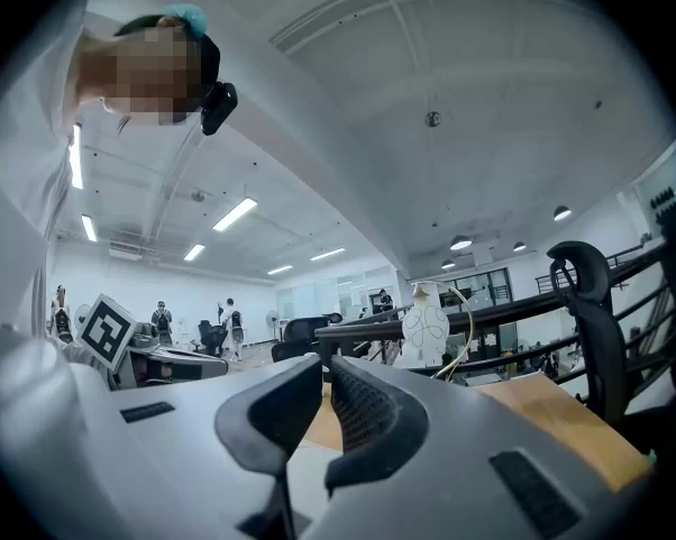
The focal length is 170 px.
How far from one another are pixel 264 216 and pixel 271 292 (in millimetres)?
3067

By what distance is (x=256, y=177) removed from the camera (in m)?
2.716

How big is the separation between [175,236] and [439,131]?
6.199 meters

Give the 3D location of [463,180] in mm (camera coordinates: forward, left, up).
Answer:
(2925, -2676, 1913)

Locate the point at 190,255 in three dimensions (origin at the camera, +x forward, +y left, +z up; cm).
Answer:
(347.4, 377.2, 39.2)

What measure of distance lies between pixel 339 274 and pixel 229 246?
364.1 cm

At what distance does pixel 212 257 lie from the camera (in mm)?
4698

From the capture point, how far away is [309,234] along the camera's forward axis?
5.027 meters

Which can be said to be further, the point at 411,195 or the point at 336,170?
the point at 411,195

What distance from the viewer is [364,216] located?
199.0 cm

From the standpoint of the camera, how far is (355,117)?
72.55 inches

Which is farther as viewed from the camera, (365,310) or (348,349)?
(365,310)

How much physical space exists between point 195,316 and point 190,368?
5.655 metres

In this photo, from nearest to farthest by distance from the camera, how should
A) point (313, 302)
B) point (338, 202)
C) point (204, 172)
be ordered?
1. point (338, 202)
2. point (204, 172)
3. point (313, 302)

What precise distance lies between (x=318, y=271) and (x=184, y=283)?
433.3 cm

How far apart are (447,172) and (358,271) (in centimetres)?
365.5

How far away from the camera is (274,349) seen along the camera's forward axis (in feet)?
3.034

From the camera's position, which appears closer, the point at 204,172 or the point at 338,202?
the point at 338,202

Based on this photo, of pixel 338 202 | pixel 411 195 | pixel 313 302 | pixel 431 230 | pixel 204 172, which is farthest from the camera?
pixel 313 302

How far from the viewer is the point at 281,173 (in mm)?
2783

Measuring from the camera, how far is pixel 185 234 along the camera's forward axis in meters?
3.498

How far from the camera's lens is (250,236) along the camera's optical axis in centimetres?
445.8

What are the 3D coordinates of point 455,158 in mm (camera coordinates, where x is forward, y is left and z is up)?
(2460, -2172, 2044)
